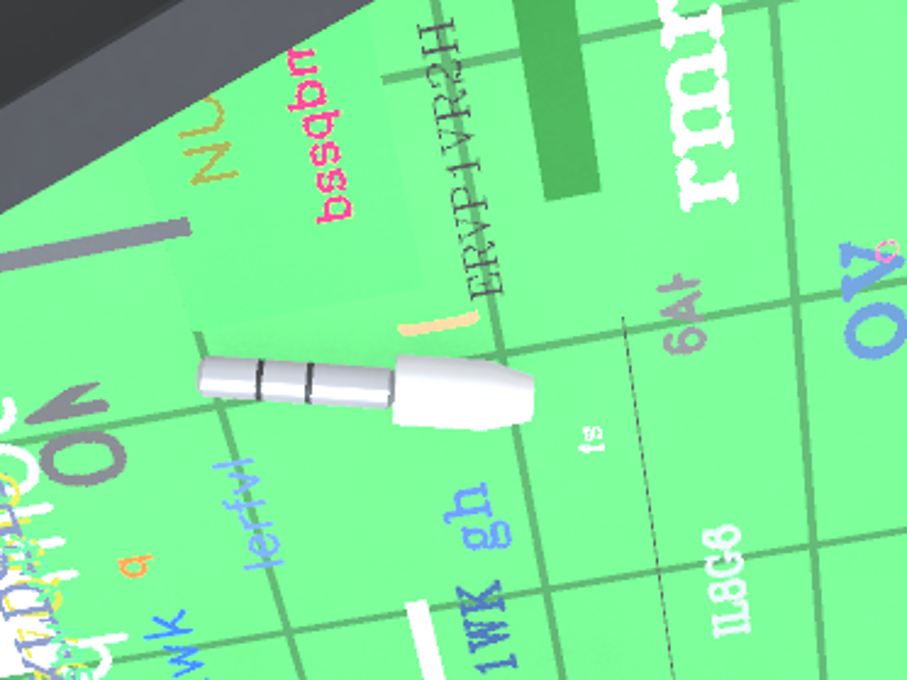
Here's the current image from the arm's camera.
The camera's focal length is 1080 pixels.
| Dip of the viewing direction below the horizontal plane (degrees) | 65 degrees |
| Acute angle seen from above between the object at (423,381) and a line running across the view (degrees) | 5 degrees |
